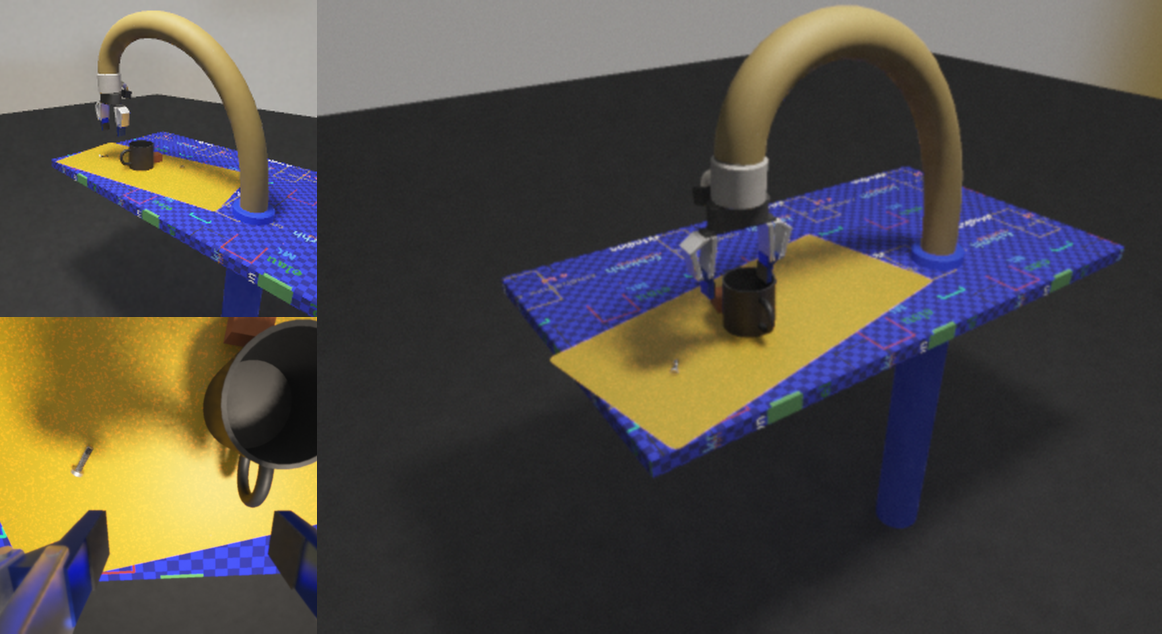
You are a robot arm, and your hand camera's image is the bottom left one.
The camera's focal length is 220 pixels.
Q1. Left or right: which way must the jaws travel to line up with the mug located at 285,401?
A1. right

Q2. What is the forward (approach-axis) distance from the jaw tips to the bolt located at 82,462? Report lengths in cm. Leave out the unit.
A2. 10.3

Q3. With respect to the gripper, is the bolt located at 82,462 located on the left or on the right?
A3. left

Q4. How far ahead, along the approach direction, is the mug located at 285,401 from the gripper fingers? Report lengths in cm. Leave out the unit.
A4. 10.7

